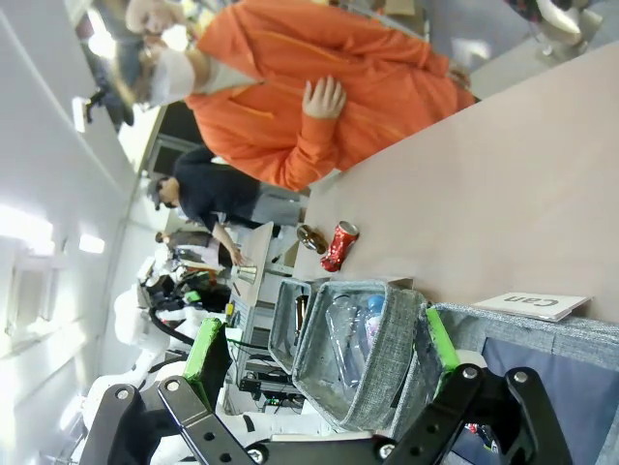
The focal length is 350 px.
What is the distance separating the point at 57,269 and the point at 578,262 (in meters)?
3.672

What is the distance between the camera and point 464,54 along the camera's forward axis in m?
1.787

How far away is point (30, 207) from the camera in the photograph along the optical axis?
86.18 inches

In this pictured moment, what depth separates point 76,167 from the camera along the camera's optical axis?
290.7 cm

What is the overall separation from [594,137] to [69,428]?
5.247m

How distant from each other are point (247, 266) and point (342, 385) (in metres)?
1.865

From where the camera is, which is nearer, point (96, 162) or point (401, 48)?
point (401, 48)

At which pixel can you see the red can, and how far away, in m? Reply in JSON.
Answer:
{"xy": [338, 245], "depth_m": 0.836}

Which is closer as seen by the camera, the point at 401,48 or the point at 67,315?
the point at 401,48

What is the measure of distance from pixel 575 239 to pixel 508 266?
4.07 inches

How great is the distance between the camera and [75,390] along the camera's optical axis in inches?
142.56

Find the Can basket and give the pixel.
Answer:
(513, 325)

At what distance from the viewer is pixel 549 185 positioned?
358mm

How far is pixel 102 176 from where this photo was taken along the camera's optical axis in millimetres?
3660

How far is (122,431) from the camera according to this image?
0.077m

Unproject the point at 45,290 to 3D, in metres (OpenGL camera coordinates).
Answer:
(-2.417, -0.464, -2.574)

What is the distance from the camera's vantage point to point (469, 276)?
1.509ft

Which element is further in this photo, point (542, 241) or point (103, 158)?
point (103, 158)

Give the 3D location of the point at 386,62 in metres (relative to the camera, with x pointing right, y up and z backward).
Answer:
(0.186, 0.431, -0.776)
